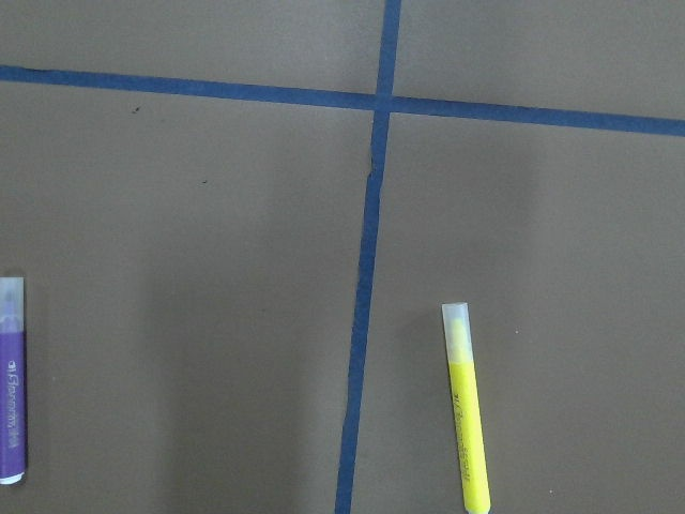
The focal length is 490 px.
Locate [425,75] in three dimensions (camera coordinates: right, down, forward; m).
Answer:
(0.052, -0.115, 0.317)

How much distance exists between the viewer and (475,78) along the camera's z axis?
1.036 ft

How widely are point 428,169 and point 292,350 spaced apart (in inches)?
5.74

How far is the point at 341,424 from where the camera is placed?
31.9cm

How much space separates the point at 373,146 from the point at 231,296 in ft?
0.438

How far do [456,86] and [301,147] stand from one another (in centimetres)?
10.7

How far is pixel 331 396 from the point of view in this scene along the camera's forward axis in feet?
1.049

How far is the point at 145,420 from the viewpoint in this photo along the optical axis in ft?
1.063

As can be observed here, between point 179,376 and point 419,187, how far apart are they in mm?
198

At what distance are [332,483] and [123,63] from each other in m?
0.306

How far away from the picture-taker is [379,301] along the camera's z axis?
1.045 ft

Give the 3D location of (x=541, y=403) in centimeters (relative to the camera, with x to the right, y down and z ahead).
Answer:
(12.5, 9.4, 31.5)

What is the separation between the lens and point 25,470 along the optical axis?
327 mm

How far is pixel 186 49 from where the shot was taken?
0.323m

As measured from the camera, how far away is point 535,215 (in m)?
0.315

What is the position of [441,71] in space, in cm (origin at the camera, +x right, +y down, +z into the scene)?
(6.2, -11.8, 31.7)

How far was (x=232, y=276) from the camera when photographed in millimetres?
322

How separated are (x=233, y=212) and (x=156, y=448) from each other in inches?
6.39
